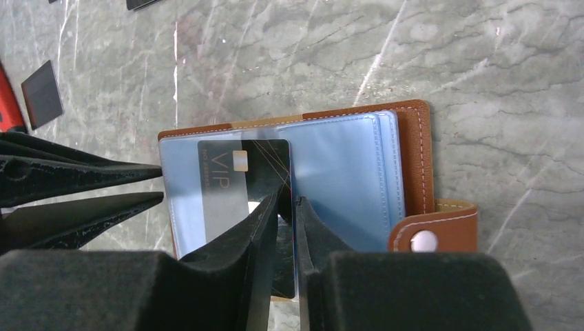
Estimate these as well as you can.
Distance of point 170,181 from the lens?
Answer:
~180 mm
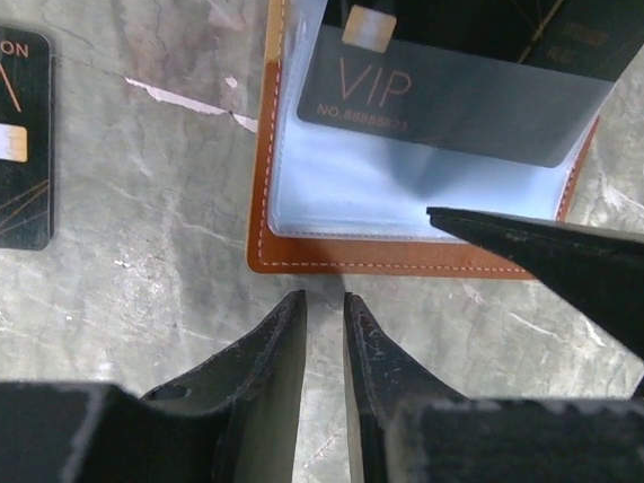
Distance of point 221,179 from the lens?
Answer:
~137 mm
